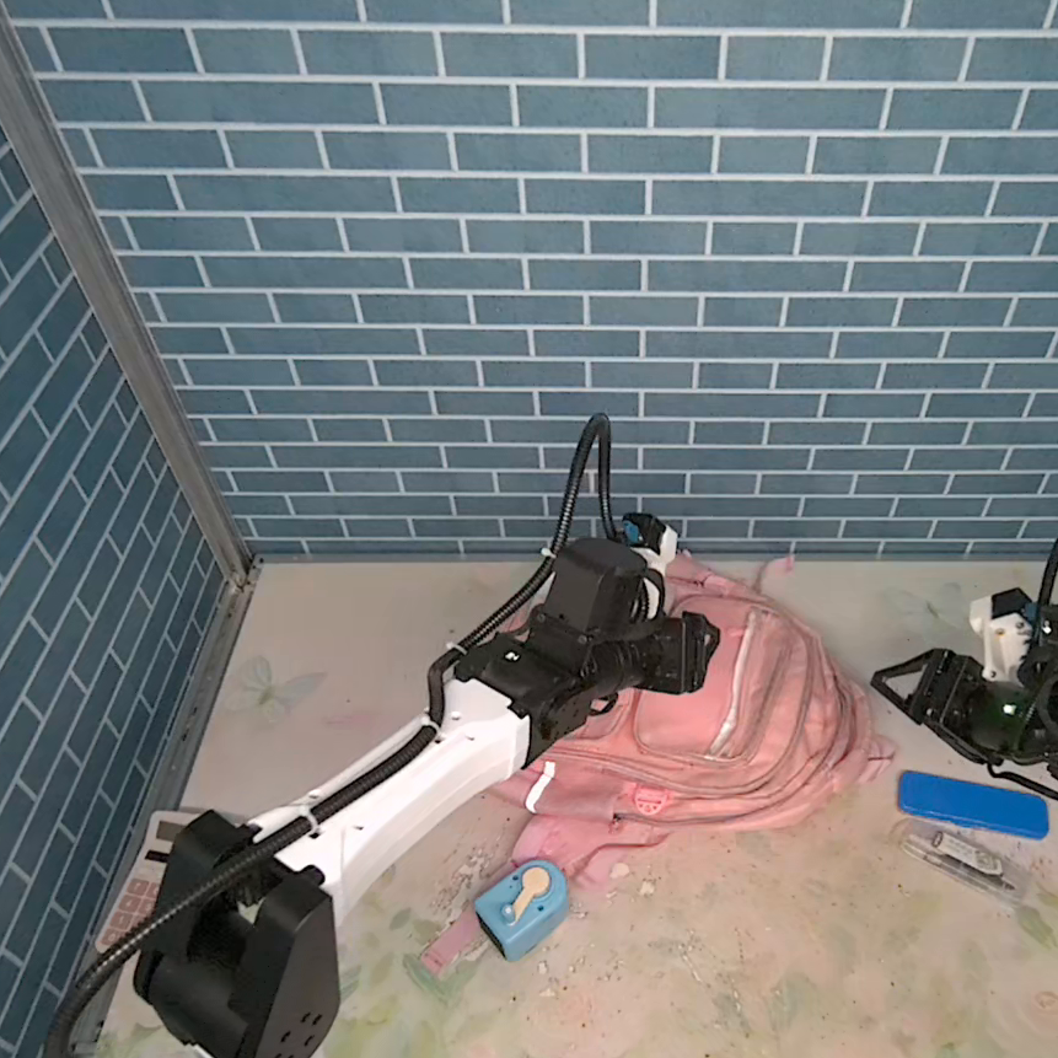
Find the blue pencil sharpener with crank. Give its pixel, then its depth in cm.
(527, 903), 84.7 cm
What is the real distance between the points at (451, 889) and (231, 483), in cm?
61.9
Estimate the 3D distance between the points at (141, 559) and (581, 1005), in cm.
71.3
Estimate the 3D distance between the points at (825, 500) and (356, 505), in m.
0.624
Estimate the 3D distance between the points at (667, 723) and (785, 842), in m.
0.180
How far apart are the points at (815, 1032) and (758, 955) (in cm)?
8.7
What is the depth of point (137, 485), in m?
1.032
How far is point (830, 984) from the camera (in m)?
0.877
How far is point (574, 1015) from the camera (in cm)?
85.6
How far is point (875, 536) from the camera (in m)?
1.261
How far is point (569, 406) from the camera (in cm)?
108.3
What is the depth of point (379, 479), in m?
1.165
